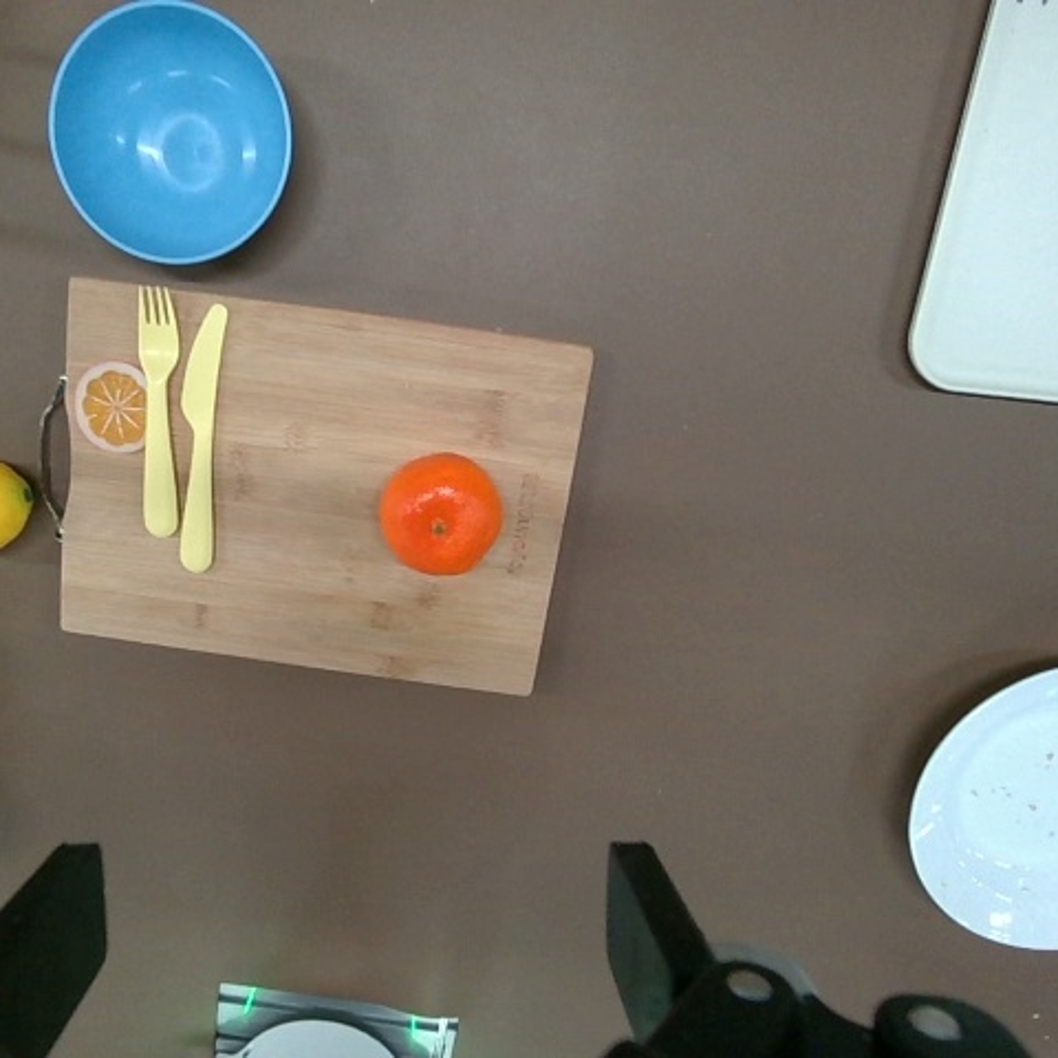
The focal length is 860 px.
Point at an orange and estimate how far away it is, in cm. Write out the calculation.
Pixel: (441, 508)
Edge pixels: (440, 452), (440, 574)
Size in the image = 574 - 452 = 122 px
Real size ≈ 7.4 cm
Distance from the camera = focal length * real size / size in the image = 860 * 7.4 / 122 = 52.2 cm
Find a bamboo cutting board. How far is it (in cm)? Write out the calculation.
Pixel: (333, 397)
Edge pixels: (70, 453), (564, 522)
Size in the image = sqrt((564 - 70)^2 + (522 - 453)^2) = 499 px
Real size ≈ 32.7 cm
Distance from the camera = focal length * real size / size in the image = 860 * 32.7 / 499 = 56.4 cm
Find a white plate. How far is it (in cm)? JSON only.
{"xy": [1010, 814], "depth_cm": 61.5}
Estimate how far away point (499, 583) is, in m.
0.57
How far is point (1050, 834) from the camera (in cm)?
61.7
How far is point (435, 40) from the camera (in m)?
0.50
